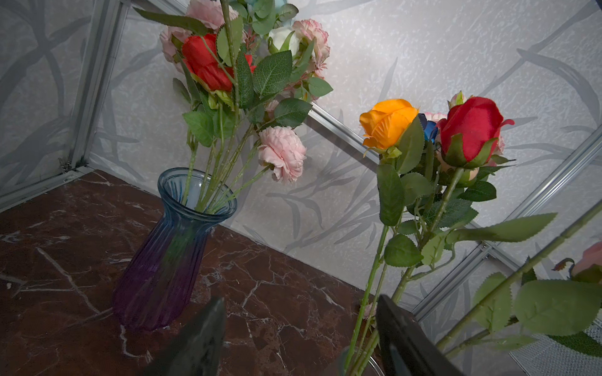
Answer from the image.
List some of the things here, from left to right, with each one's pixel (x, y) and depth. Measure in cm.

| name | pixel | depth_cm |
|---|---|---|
| clear glass vase | [156, 286] | 29.1 |
| red rose | [199, 61] | 22.7 |
| white flower | [278, 35] | 33.2 |
| pink flower | [281, 147] | 27.4 |
| pink flower | [308, 29] | 33.8 |
| orange rose | [383, 125] | 26.2 |
| blue flower | [430, 131] | 28.3 |
| red rose | [479, 120] | 19.6 |

